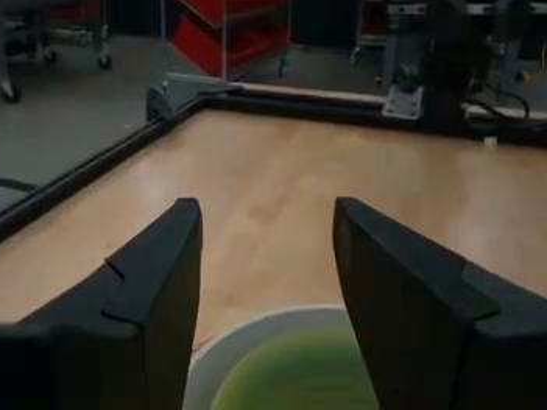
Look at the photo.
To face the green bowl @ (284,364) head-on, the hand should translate 0.016 m to the right and 0.127 m down.
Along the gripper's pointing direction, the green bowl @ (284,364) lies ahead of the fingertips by 0.089 m.
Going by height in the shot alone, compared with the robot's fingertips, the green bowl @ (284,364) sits lower.
